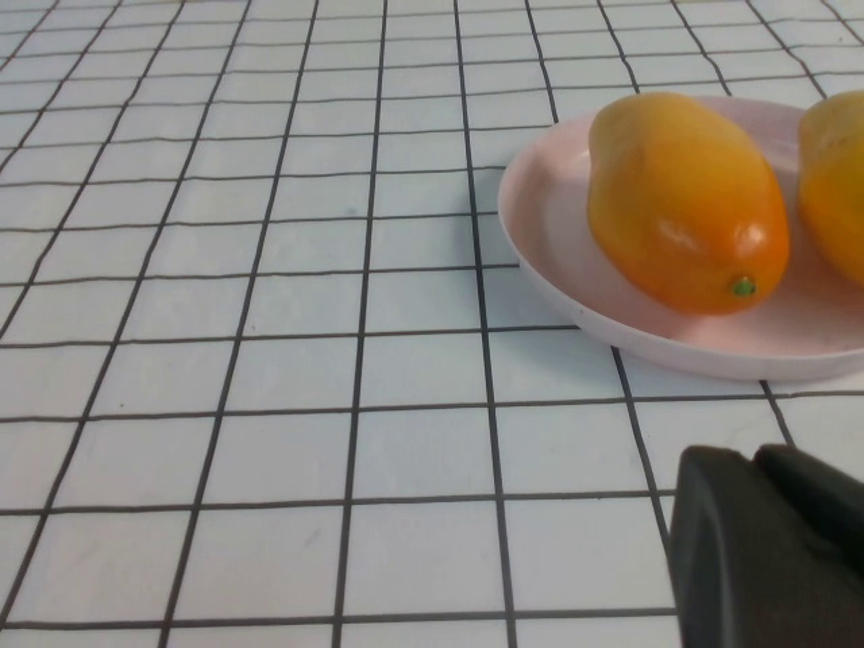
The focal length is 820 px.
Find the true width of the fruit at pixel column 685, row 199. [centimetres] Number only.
7.0
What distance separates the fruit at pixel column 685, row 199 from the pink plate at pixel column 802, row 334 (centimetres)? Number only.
7.4
